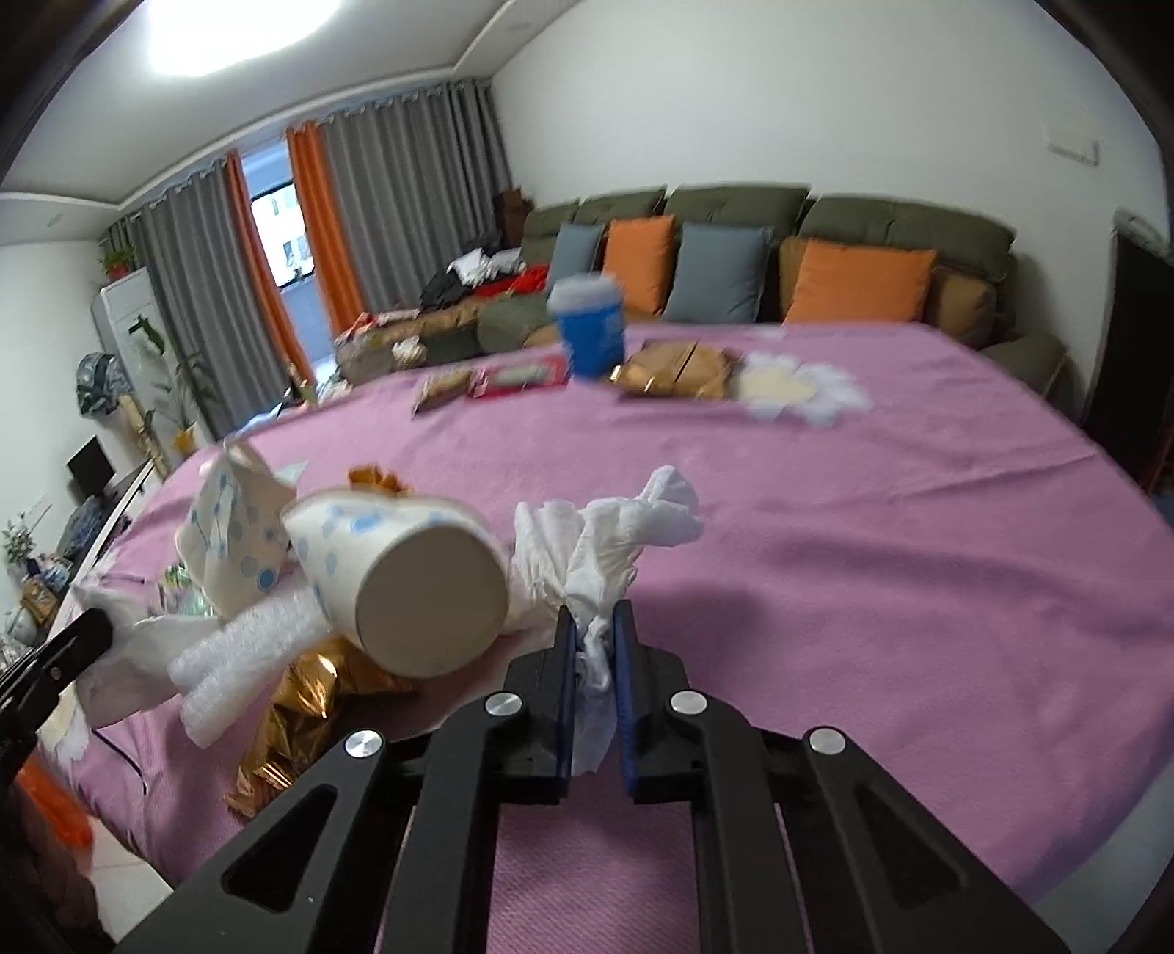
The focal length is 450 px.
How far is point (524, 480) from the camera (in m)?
0.254
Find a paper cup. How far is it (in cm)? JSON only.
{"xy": [405, 574], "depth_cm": 11.8}
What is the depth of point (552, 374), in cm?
37.3
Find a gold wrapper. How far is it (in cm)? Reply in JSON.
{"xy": [666, 369], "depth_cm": 31.5}
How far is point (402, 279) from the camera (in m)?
3.411
